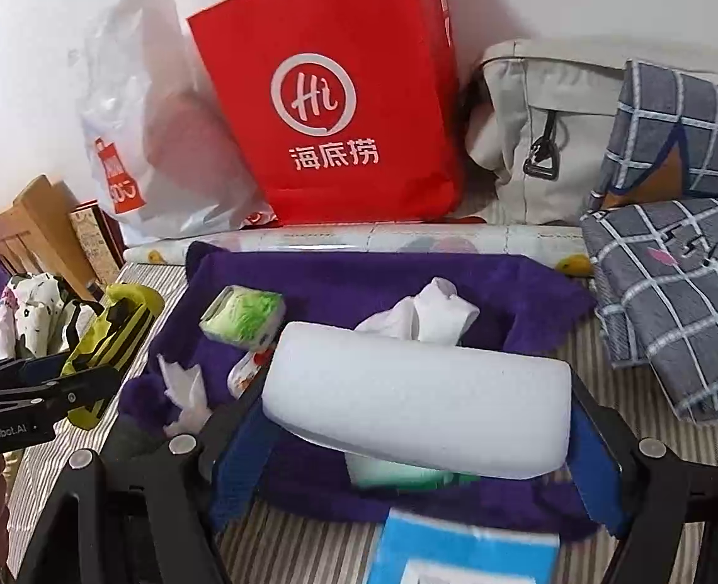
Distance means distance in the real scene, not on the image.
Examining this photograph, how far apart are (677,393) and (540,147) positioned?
0.236 m

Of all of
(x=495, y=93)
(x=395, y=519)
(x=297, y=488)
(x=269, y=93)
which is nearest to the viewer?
(x=395, y=519)

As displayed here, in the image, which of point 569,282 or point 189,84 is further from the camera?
point 189,84

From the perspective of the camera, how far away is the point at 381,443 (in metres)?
0.087

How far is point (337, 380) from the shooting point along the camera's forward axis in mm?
95

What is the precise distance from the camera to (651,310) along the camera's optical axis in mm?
194

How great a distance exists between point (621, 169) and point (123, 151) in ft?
1.642

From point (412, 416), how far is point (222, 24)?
369mm

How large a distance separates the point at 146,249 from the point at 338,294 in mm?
314

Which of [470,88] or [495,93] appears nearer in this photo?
[495,93]

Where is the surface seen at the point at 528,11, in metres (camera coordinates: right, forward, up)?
(0.166, 0.297, 0.292)

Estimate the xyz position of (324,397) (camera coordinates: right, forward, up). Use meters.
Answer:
(-0.009, 0.094, -0.026)

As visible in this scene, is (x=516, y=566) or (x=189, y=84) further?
(x=189, y=84)

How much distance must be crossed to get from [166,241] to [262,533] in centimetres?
37.6

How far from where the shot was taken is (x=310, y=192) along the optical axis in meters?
0.417

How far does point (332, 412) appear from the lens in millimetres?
92

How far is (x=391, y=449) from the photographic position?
3.41 inches

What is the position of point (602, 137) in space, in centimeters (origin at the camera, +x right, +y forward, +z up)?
(19.7, 25.5, 12.7)

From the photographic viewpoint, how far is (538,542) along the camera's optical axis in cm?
14.5

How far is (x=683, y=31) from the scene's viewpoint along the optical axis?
23.4 centimetres

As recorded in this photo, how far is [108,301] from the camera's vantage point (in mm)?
233

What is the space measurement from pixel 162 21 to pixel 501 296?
0.451 metres

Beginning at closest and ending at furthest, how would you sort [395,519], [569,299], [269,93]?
[395,519] < [569,299] < [269,93]
